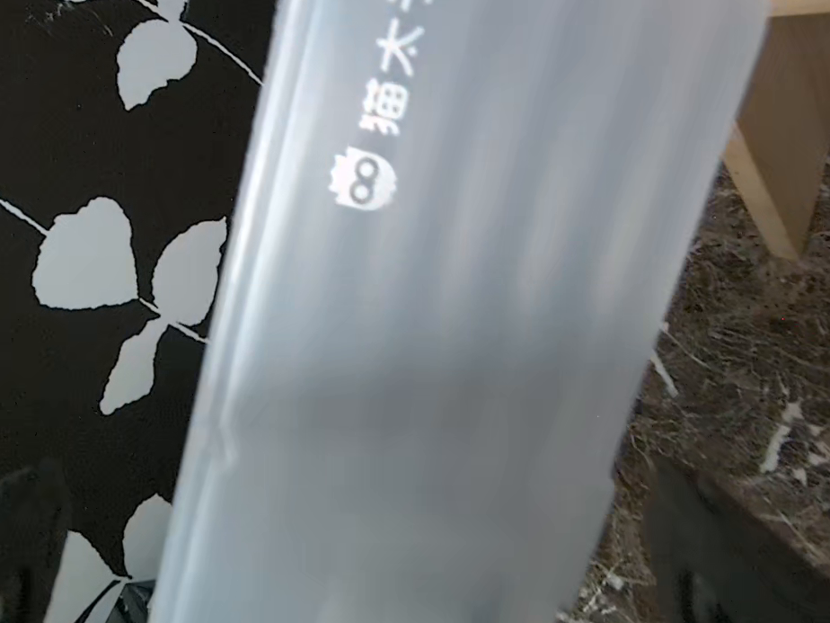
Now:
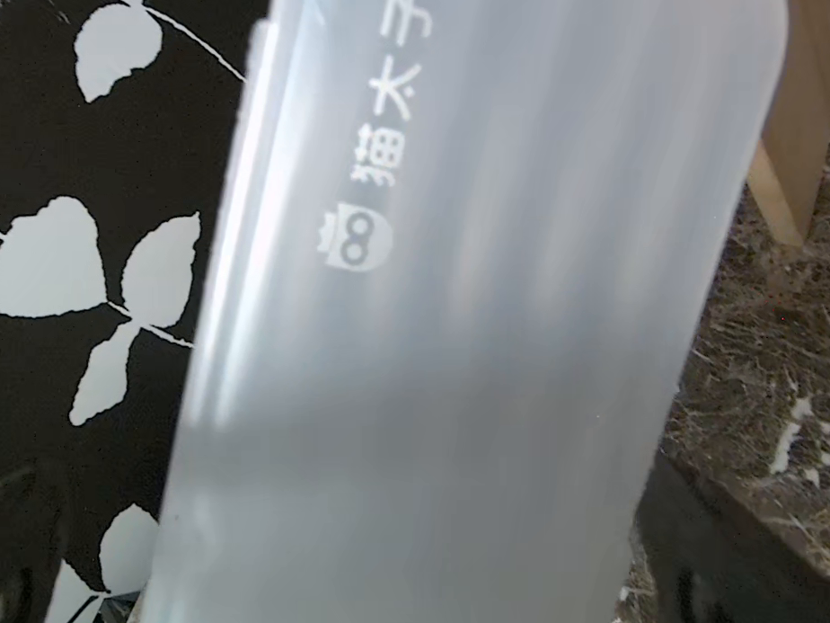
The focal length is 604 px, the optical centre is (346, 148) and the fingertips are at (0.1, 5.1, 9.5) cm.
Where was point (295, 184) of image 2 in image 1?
[311, 134]
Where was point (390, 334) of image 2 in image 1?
[393, 275]
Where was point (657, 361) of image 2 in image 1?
[636, 320]
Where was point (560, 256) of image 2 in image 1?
[554, 209]
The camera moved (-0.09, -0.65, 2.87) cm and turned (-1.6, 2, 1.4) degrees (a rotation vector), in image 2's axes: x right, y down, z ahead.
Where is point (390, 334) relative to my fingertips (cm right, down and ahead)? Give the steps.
Same point in image 1: (393, 275)
Lens distortion: small
Without the rotation = (393, 275) rotated by (1.6, -2, -1.4) degrees = (374, 256)
Disparity in y = 256 - 334 = -78 px
Pixels from centre = 256 - 148 = 108 px
Depth = (focal length × move down - pixels from centre × move ahead) / disparity = (604 × (-0.65) - 108 × 2.87) / (-78) = (-392.6 - 309.96) / (-78) = -702.56 / (-78) = 9.0 cm
Right of the camera ≈ 0.6 cm
Down from the camera ≈ 2.6 cm
From the fingertips = (right, down, depth) - fingertips = (0.6, 2.6, 9.0) - (0.1, 5.1, 9.5) = (0.5, -2.5, -0.5) cm
Between the fingers? no
